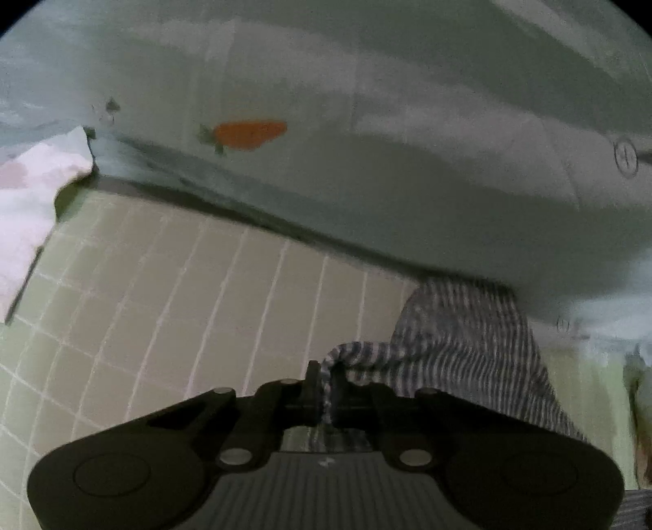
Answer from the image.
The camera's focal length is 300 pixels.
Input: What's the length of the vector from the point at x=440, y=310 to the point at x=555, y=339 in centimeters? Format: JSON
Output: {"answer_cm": 17.9}
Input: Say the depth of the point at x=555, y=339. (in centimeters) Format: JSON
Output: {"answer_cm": 27.6}
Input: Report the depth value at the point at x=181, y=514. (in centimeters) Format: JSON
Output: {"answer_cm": 4.0}
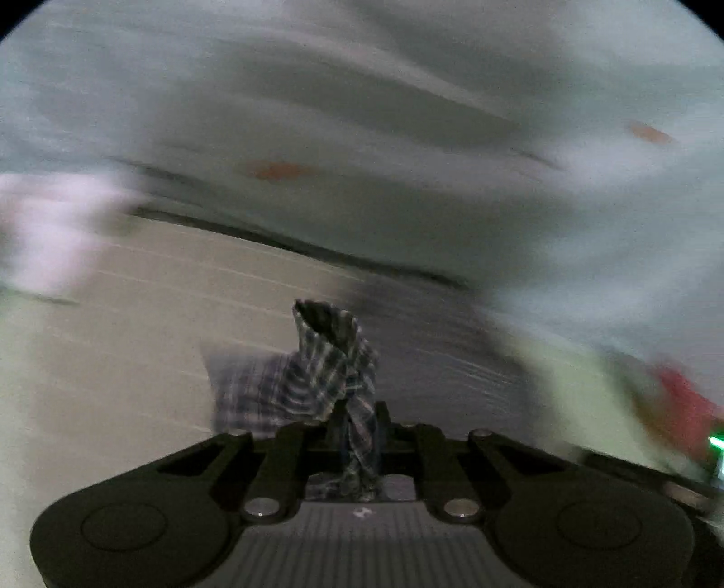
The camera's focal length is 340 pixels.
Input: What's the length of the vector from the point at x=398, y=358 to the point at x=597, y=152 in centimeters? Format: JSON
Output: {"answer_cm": 33.2}
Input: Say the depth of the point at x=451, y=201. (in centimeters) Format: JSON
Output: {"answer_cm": 33.2}
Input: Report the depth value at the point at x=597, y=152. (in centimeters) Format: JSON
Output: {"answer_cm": 27.6}
